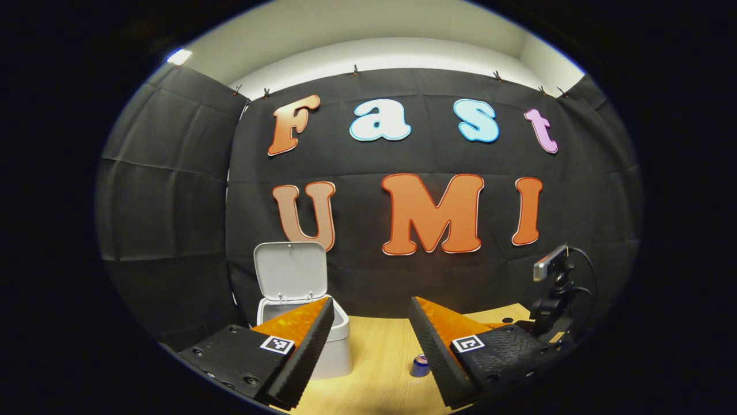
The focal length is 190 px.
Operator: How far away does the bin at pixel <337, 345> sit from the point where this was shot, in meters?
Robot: The camera is 0.339 meters from the bin at pixel <337, 345>.
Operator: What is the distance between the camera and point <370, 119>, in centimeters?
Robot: Looks like 71.8 centimeters.
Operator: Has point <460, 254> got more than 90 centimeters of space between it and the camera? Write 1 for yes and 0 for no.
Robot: 0
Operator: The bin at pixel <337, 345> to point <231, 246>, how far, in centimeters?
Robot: Close to 80.3 centimeters.
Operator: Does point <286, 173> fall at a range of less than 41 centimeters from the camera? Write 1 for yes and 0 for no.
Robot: 0
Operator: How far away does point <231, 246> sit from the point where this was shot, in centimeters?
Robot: It's about 77.1 centimeters away.
